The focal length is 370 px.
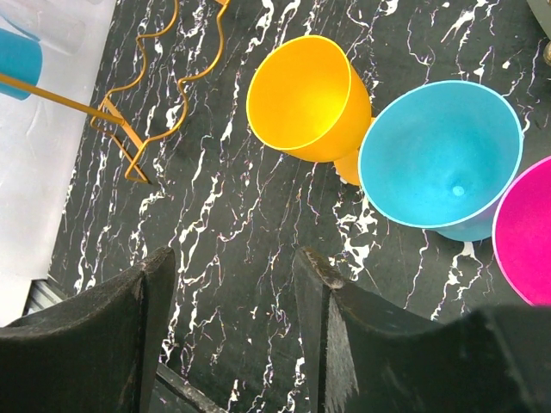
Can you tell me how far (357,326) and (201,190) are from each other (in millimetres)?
476

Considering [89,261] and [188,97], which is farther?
[89,261]

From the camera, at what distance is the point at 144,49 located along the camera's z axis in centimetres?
64.5

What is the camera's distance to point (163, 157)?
0.584 meters

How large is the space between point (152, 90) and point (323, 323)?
0.617 m

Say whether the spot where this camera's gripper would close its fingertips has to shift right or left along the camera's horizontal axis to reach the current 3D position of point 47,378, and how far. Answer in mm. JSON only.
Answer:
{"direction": "left", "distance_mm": 16}

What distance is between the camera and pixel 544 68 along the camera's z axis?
33.4 cm

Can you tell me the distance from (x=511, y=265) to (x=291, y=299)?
263 millimetres

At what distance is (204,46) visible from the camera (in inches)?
22.37

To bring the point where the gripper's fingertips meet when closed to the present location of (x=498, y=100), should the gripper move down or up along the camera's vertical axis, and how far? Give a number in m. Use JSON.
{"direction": "up", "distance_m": 0.074}

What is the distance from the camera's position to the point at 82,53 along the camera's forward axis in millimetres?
723

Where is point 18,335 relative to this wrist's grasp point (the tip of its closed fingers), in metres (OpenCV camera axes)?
(-0.020, 0.000, -0.097)

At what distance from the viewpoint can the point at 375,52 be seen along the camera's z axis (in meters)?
0.418

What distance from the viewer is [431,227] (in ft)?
0.679

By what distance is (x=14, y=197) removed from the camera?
2.228ft

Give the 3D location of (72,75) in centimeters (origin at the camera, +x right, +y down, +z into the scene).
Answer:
(-40.4, -26.1, 71.6)

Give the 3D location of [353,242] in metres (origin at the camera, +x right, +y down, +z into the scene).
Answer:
(0.082, 0.038, 0.402)

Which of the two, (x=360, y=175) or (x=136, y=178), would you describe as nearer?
(x=360, y=175)

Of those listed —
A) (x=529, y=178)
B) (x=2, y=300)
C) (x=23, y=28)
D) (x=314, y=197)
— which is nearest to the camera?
(x=529, y=178)

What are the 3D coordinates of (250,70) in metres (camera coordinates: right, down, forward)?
(-0.035, -0.185, 0.510)

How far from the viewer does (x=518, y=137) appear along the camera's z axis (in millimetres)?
192

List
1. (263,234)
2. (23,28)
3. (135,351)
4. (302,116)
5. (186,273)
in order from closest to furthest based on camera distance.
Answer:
1. (135,351)
2. (302,116)
3. (263,234)
4. (186,273)
5. (23,28)

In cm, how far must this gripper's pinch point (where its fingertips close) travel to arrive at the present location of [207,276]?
37.0

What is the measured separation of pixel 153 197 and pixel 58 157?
0.977 ft

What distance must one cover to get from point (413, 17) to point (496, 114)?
0.241m

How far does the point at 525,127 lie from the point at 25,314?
90.5 centimetres

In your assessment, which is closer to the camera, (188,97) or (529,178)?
(529,178)
